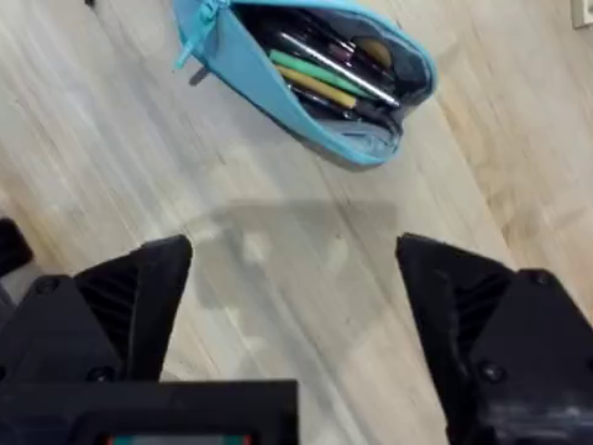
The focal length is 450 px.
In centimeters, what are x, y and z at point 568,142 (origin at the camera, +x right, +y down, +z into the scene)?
(27.6, -8.1, 46.1)

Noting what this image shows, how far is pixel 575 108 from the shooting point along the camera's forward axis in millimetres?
457

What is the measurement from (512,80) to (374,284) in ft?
0.800

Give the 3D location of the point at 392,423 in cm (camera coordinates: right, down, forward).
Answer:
(10.0, 21.0, 47.6)

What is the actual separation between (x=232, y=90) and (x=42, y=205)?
8.19 inches

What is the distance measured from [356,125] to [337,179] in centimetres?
6.3

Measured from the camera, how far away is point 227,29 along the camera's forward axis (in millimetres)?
338

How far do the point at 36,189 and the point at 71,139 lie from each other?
57mm

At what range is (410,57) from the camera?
0.357 meters

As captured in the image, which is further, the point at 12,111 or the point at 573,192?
the point at 573,192

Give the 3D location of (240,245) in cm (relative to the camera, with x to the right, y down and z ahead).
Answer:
(-5.5, 2.2, 44.1)

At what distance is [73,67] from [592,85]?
1.654 feet

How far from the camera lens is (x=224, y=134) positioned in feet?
1.403

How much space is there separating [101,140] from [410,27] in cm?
31.2

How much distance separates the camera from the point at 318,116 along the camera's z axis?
1.321 ft

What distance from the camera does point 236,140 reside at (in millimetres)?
429

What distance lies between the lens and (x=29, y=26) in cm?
40.1

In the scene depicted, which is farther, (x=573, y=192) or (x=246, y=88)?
(x=573, y=192)

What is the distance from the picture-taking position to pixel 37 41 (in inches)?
15.87

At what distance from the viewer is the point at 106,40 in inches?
16.08
